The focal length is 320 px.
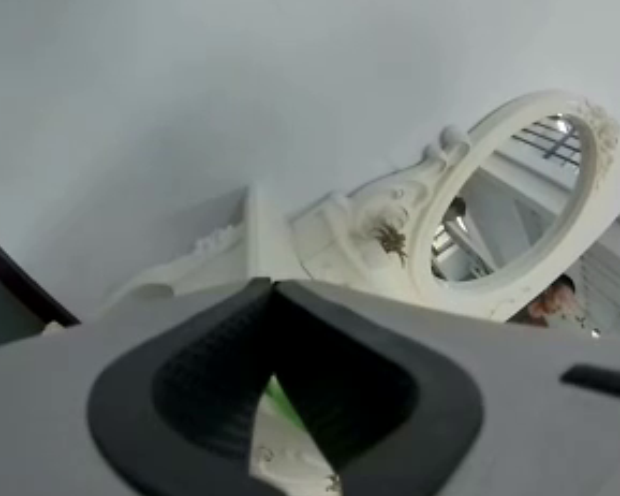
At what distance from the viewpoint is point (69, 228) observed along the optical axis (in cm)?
61.0

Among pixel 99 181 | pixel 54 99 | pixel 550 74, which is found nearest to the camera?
pixel 54 99

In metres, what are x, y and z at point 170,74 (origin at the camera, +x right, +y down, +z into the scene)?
(-0.253, -0.299, 0.484)

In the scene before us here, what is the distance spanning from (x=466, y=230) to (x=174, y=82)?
2.687ft

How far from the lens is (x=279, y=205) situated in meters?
0.687

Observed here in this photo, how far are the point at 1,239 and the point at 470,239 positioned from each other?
119.9 centimetres

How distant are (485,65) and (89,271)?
1.037 m

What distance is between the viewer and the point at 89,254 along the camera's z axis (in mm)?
655

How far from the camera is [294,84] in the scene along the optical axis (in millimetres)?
550

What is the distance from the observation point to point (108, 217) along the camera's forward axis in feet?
2.019

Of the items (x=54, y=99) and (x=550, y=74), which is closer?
(x=54, y=99)

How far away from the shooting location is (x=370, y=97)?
0.599 meters

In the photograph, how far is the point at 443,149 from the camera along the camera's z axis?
2.295 ft

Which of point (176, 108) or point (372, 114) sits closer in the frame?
point (176, 108)

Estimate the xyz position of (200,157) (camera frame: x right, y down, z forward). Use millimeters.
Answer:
(-213, -167, 588)

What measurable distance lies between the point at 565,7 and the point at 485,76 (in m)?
0.344

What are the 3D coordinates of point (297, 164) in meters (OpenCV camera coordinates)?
(-0.025, -0.168, 0.645)

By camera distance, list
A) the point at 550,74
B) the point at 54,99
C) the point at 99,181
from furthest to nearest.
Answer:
the point at 550,74
the point at 99,181
the point at 54,99

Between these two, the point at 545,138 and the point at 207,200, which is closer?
the point at 207,200

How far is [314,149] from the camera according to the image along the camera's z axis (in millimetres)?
635

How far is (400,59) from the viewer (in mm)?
566

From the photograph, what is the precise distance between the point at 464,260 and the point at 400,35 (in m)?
0.663

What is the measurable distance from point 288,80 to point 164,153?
283 mm
